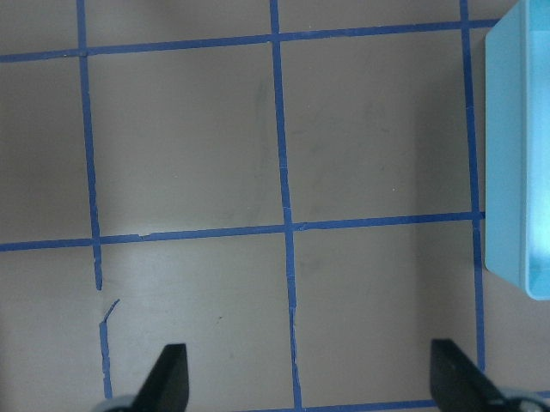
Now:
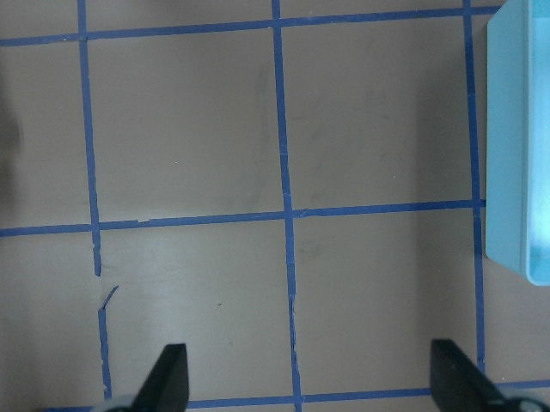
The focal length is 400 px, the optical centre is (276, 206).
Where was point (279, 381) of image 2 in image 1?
[280, 394]
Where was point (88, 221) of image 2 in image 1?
[89, 236]
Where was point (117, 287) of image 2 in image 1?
[118, 300]
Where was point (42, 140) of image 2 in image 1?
[43, 155]
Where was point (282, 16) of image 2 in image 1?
[281, 31]
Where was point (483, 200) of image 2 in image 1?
[482, 212]
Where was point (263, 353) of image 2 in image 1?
[264, 366]
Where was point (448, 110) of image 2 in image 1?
[447, 123]
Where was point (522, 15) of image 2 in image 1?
[520, 30]
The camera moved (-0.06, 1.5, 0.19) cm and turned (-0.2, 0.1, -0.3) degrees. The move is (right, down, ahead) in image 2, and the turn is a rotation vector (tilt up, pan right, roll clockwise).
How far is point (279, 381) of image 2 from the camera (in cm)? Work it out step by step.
Match in image 1: (280, 394)
Lens distortion: small
Without the rotation = (280, 394) rotated by (0.2, -0.1, 0.3) degrees = (278, 392)
Parallax in y = 392 − 381 = 11 px
Pixels from centre = 392 − 206 = 186 px
Depth = (focal length × move down − pixels from centre × move ahead) / parallax = (400 × 1.5 − 186 × 0.19) / 11 = (600 − 35.34) / 11 = 564.66 / 11 = 51.3 cm
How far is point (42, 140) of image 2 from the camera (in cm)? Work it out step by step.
Match in image 1: (43, 155)
Lens distortion: small
Without the rotation = (43, 155) rotated by (0.2, -0.1, 0.3) degrees = (42, 152)
Parallax in y = 152 − 140 = 12 px
Pixels from centre = 152 − 206 = -54 px
Depth = (focal length × move down − pixels from centre × move ahead) / parallax = (400 × 1.5 − (-54) × 0.19) / 12 = (600 − (-10.26)) / 12 = 610.26 / 12 = 50.9 cm
